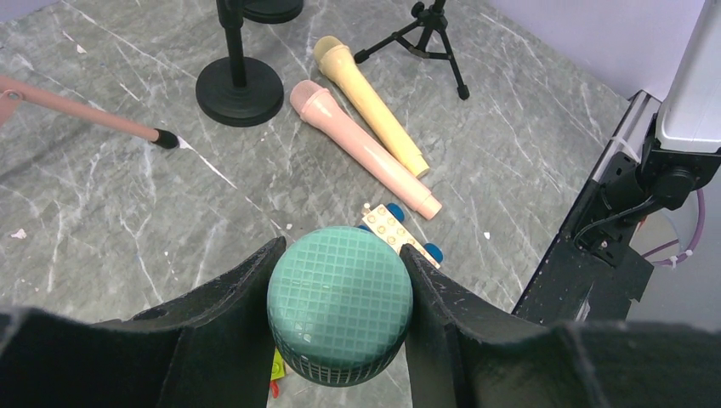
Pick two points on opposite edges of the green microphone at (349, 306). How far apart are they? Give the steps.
True size ≈ 3.6 cm
Opposite edges: (267, 306), (411, 306)
Size in the image = 411 - 267 = 144 px
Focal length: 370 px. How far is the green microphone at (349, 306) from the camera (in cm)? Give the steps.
Depth = focal length · true size / size in the image = 370 · 3.6 / 144 = 9.2 cm
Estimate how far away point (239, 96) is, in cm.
45.8
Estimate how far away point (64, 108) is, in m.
0.313
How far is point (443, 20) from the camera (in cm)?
51.2
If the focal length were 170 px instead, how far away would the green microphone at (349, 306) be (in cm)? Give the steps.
Depth = focal length · true size / size in the image = 170 · 3.6 / 144 = 4.2 cm
